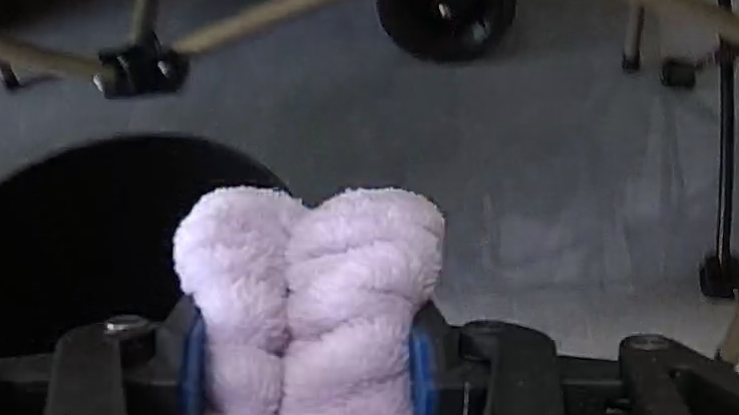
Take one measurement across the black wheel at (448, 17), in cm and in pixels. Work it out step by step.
Physical span ≈ 15.9 cm
Opposite edges: (384, 30), (516, 4)
Span in the image = √((516 - 384)² + (30 - 4)²) = 135 px
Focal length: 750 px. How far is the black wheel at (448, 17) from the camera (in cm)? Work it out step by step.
Depth = focal length · physical span / span in the image = 750 · 15.9 / 135 = 88.3 cm
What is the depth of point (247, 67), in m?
0.948
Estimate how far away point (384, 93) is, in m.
0.872
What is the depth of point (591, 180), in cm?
71.7
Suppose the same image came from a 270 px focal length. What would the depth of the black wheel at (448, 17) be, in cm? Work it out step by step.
Depth = focal length · physical span / span in the image = 270 · 15.9 / 135 = 31.8 cm
